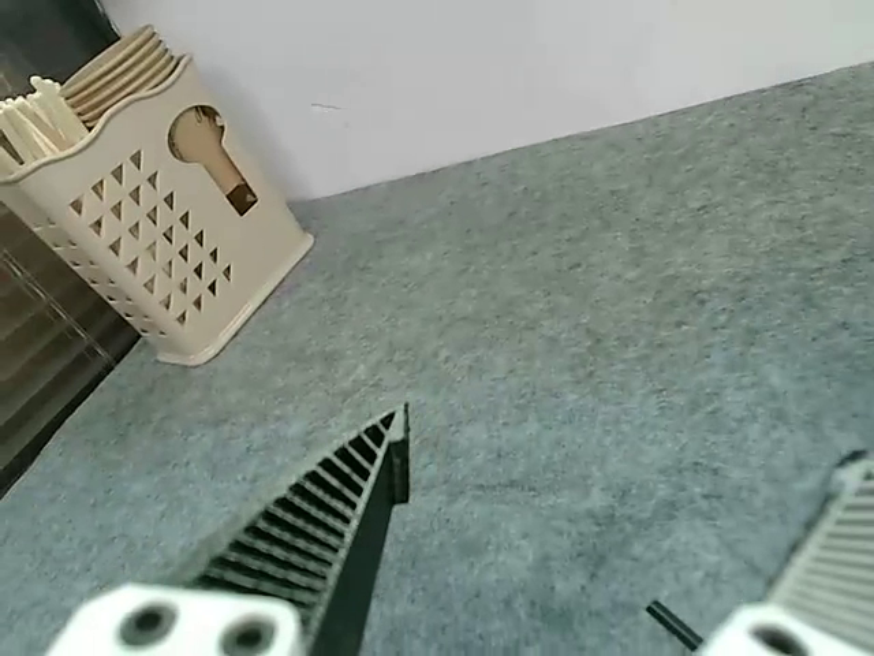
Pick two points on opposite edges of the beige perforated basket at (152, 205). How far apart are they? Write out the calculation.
True size ≈ 14.7 cm
Opposite edges: (96, 129), (233, 333)
Apparent size = sqrt((233 - 96)^2 + (333 - 129)^2) = 246 px
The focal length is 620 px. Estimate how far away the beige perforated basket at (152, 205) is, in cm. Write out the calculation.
Depth = focal length * true size / apparent size = 620 * 14.7 / 246 = 37.0 cm
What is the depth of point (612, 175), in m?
0.373
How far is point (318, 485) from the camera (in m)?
0.101
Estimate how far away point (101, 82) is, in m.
0.369
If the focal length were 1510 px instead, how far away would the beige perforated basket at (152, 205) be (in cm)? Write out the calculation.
Depth = focal length * true size / apparent size = 1510 * 14.7 / 246 = 90.2 cm
